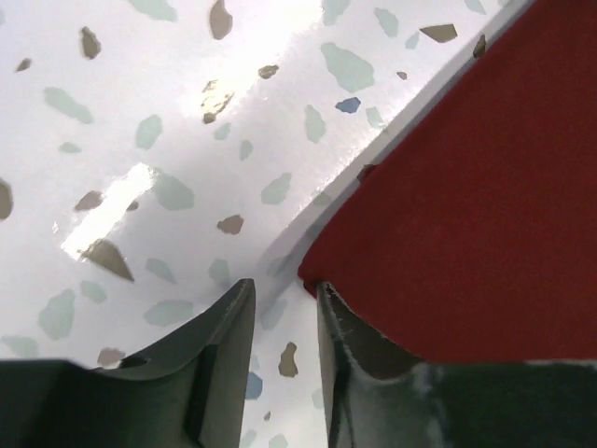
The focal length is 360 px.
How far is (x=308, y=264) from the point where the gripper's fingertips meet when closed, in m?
0.022

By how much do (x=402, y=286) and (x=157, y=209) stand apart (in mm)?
115

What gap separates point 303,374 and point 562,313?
144mm

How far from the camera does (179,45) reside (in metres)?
0.139

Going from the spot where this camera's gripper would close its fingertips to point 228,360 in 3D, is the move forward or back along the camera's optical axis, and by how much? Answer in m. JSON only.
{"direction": "back", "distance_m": 0.061}

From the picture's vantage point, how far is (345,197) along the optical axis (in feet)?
0.554

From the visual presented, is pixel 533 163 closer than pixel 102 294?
No

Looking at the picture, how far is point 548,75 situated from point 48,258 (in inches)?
9.19

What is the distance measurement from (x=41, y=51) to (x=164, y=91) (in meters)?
0.042

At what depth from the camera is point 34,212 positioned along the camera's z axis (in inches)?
5.46

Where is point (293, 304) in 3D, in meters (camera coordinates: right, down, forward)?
(-0.005, 0.037, 0.174)

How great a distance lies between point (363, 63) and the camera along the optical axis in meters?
0.157

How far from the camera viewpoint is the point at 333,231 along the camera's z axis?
0.164 m

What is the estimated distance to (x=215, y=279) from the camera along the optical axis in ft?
0.532

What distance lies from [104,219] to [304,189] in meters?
0.084

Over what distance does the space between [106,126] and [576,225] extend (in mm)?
225

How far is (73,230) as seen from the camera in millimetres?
144

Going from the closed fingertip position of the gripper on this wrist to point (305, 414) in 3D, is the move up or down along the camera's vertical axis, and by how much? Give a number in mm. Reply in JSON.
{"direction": "down", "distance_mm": 74}

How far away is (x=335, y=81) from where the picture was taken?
0.156 m

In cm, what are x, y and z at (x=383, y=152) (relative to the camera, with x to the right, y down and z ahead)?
(3.7, -3.4, 16.9)

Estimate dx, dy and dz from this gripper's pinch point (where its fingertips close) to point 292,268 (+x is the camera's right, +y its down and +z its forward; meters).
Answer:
(0.003, -0.005, 0.022)

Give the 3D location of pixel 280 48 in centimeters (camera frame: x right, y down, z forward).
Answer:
(-1.0, -7.3, 14.8)

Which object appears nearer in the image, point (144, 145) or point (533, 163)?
point (144, 145)

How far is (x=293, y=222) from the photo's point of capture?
16.5 centimetres
